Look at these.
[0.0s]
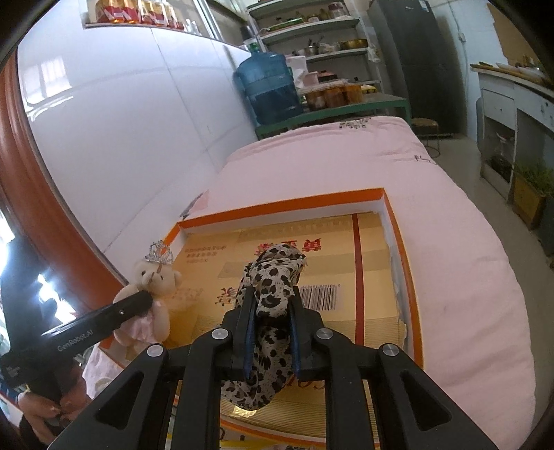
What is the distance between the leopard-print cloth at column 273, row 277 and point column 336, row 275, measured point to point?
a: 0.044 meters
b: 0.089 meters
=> b
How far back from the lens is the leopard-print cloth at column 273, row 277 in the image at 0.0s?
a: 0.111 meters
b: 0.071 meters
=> a
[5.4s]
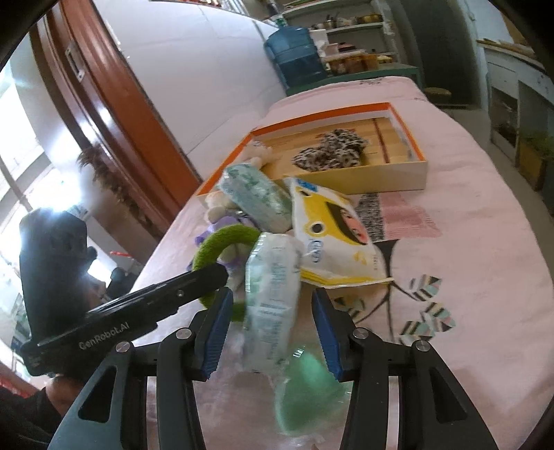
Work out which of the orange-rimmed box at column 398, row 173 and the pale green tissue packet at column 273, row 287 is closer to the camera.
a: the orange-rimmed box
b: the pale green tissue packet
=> b
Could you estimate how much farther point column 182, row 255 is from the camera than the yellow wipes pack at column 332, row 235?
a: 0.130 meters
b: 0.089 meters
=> a
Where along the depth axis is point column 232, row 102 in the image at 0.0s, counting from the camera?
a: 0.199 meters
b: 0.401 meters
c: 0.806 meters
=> c
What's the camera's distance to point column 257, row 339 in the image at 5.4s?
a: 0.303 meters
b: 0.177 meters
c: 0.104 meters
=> c
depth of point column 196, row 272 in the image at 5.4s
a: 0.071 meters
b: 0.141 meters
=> b
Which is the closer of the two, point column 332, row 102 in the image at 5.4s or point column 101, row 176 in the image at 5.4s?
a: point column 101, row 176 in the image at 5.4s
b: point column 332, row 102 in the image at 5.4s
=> a
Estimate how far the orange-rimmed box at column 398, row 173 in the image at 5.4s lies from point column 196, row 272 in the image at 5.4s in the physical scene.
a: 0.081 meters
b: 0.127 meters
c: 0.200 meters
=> c
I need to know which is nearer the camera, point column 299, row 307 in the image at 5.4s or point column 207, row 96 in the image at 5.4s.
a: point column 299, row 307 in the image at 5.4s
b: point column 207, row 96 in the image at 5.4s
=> a
